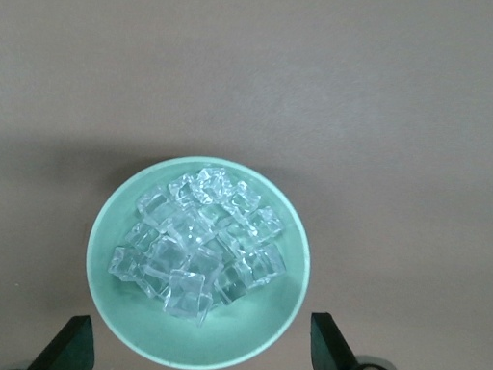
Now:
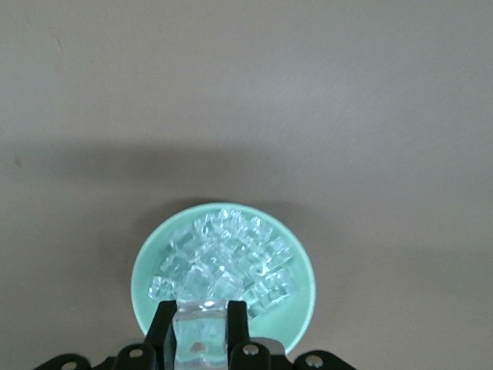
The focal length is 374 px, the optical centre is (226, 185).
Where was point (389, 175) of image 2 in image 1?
[395, 142]
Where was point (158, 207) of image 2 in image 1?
[125, 167]
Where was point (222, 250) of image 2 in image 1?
[201, 218]
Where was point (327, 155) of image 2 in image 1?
[327, 115]
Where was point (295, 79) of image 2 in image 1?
[295, 22]
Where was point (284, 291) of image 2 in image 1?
[272, 269]
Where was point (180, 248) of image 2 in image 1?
[150, 213]
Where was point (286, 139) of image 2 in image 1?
[281, 93]
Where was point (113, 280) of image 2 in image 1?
[67, 253]
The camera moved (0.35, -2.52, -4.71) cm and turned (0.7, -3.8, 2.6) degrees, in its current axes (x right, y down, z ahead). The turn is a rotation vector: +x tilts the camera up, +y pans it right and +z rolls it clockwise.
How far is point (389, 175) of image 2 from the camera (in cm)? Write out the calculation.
Same point in image 1: (395, 142)
Lens distortion: small
Without the rotation = (395, 142) rotated by (-0.7, 3.8, -2.6) degrees = (423, 137)
Shift in y = 137 − 175 = -38 px
Pixels from centre = 137 − 185 = -48 px
Depth = (focal length × move down − pixels from centre × move ahead) / shift = (374 × (-2.52) − (-48) × (-4.71)) / (-38) = (-942.48 − 226.08) / (-38) = -1168.56 / (-38) = 30.8 cm
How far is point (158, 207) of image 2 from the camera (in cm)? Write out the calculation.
Same point in image 1: (125, 167)
Lens distortion: small
Without the rotation = (125, 167) rotated by (-0.7, 3.8, -2.6) degrees = (151, 176)
Shift in y = 176 − 207 = -31 px
Pixels from centre = 176 − 185 = -9 px
Depth = (focal length × move down − pixels from centre × move ahead) / shift = (374 × (-2.52) − (-9) × (-4.71)) / (-31) = (-942.48 − 42.39) / (-31) = -984.87 / (-31) = 31.8 cm
